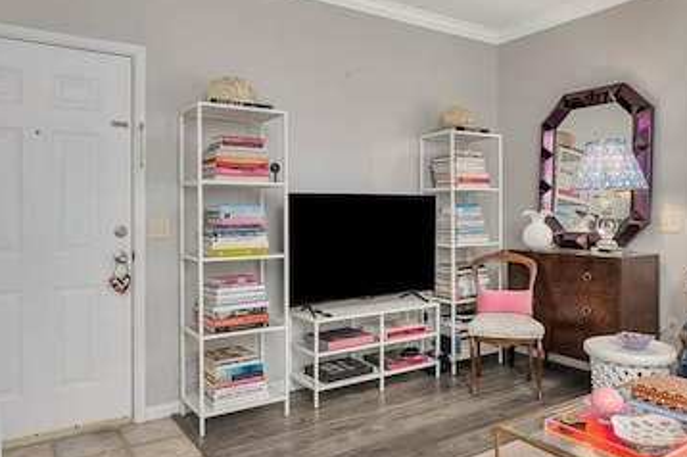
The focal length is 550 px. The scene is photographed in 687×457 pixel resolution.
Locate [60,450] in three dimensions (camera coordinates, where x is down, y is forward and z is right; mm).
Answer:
(1099, 2742, -1395)

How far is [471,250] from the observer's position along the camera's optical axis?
4.40 metres

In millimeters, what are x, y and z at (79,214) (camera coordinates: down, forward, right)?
(-72, 2965, -1390)

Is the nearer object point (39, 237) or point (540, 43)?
point (39, 237)

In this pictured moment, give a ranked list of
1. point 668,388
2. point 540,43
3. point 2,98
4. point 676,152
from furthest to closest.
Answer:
point 540,43 → point 676,152 → point 2,98 → point 668,388

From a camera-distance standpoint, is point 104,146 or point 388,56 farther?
point 388,56

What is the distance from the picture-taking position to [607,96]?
148 inches

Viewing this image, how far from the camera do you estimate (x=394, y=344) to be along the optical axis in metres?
3.73

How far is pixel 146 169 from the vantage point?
310cm

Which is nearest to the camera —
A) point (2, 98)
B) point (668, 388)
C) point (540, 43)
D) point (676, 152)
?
point (668, 388)

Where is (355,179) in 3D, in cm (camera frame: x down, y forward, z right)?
(-34, 386, 9)

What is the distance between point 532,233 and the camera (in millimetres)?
3857

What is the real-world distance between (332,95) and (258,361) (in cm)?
183

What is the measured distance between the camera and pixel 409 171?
413 centimetres

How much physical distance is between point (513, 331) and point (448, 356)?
2.37ft

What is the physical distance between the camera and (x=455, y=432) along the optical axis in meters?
2.85

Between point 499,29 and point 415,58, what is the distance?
0.91 metres

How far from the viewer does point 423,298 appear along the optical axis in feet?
12.8

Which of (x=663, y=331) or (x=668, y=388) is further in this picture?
(x=663, y=331)

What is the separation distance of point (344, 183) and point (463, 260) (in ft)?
3.98

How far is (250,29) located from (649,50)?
258 centimetres

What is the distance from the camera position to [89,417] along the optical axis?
9.85 feet

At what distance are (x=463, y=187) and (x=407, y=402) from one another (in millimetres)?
1571
